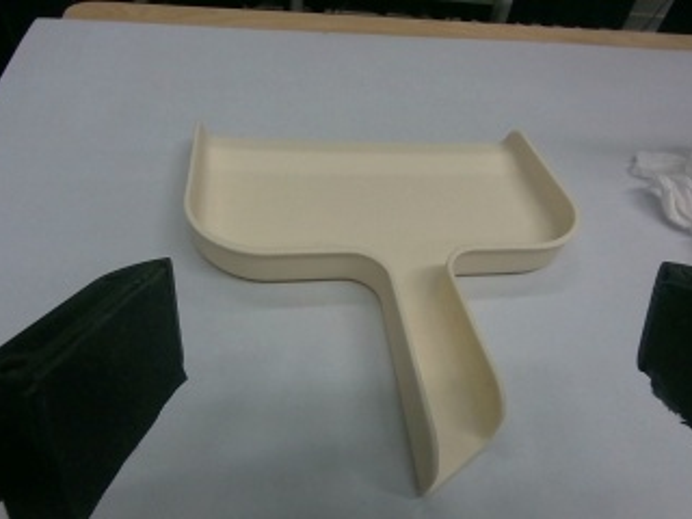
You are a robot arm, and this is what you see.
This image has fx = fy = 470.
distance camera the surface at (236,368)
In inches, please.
6.4 in
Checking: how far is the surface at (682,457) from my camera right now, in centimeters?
15.3 cm
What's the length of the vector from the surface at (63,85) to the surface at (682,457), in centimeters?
34.7 cm
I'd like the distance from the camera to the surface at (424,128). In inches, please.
11.1 in
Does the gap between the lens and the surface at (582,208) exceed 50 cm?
no
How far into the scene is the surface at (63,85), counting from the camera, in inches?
10.9 in
